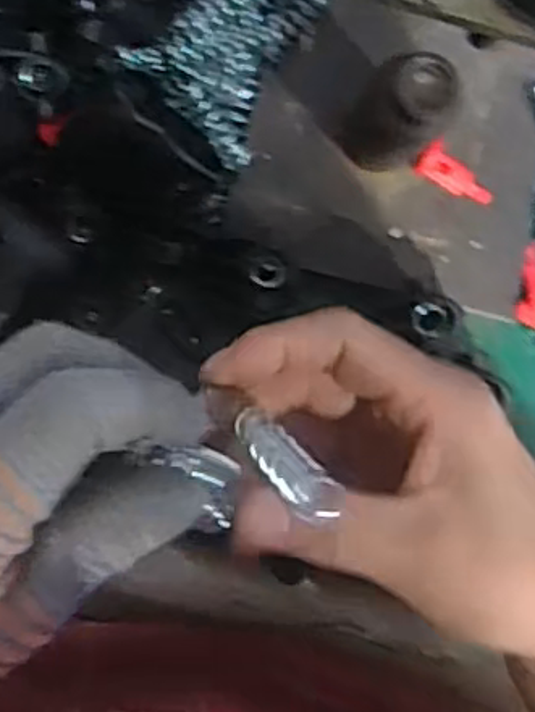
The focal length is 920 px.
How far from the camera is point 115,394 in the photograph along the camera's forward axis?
223 mm

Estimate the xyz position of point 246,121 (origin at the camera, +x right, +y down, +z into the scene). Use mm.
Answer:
(-10, -112, 428)

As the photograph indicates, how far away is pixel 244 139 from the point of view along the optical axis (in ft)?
1.379

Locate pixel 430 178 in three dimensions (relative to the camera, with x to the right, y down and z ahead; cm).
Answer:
(7.6, -8.3, 42.8)

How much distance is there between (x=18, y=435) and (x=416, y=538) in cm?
12.2

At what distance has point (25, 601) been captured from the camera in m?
0.236

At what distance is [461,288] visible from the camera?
17.18 inches

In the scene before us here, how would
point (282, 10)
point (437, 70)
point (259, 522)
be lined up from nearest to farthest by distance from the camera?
point (259, 522)
point (437, 70)
point (282, 10)

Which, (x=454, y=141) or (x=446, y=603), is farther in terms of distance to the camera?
(x=454, y=141)

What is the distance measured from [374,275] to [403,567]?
0.158 metres

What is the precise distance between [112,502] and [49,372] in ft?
0.126

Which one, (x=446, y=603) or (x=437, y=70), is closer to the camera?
(x=446, y=603)

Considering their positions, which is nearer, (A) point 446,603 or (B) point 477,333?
(A) point 446,603

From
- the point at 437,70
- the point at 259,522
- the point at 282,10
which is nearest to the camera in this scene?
the point at 259,522

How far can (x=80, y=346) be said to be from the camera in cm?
24.0

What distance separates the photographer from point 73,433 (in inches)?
8.54

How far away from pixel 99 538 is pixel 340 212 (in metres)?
0.233

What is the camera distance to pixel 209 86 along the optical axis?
416 mm

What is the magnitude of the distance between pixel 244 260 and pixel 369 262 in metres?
0.057

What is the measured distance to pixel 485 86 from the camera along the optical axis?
1.447 ft

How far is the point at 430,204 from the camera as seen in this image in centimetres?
43.6

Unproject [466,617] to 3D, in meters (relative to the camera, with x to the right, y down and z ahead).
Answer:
(0.057, 0.075, 0.280)

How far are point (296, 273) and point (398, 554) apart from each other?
0.493 ft
